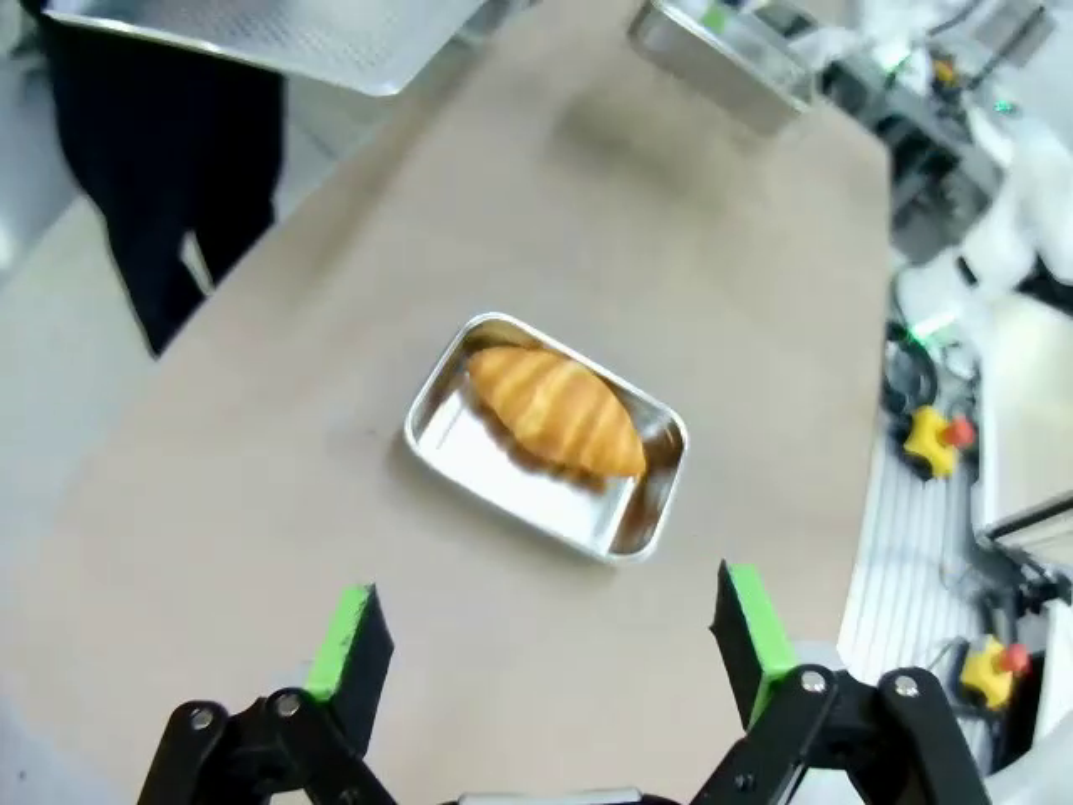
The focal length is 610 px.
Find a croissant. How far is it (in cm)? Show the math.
Position in the image: (560, 411)
Edge pixels: (496, 347), (624, 475)
Size in pixels = sqrt((624 - 496)**2 + (475 - 347)**2) = 181 px
True size ~ 13.1 cm
Depth = focal length * true size / size in pixels = 610 * 13.1 / 181 = 44.1 cm
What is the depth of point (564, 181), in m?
0.584
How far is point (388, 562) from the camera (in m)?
0.393
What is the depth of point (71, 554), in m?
0.322
